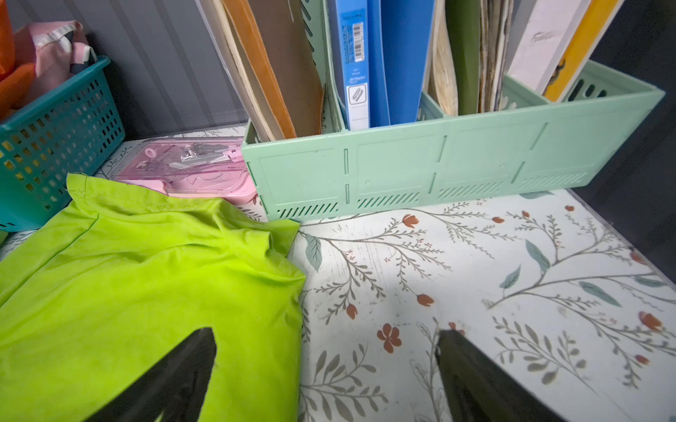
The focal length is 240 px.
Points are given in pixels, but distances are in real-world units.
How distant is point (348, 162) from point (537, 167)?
173 mm

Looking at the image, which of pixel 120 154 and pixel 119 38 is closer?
pixel 119 38

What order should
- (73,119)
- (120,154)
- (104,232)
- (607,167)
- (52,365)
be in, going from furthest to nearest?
1. (120,154)
2. (73,119)
3. (104,232)
4. (607,167)
5. (52,365)

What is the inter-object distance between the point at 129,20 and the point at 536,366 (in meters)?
0.54

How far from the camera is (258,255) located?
0.18 meters

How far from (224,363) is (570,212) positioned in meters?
0.32

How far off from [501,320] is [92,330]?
31.1 cm

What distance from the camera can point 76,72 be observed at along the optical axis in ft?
1.00

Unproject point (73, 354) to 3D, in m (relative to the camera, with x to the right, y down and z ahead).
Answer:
(-0.188, 0.102, 0.174)

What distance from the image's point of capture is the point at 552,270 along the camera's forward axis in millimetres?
191

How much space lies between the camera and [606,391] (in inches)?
5.59

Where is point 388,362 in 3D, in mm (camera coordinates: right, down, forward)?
(41, 100, 163)

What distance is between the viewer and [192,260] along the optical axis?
0.21 metres

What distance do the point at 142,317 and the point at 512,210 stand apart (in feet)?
1.11

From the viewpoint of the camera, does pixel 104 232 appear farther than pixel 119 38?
No

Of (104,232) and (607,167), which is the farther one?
(104,232)

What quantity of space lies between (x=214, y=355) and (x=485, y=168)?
237 millimetres

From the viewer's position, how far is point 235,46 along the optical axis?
6.13 inches

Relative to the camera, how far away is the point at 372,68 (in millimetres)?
171

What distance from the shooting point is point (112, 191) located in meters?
0.26

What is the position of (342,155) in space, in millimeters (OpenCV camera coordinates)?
(11, -39, 193)

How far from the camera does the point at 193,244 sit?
0.22 metres

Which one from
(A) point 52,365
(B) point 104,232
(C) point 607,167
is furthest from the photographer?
(B) point 104,232
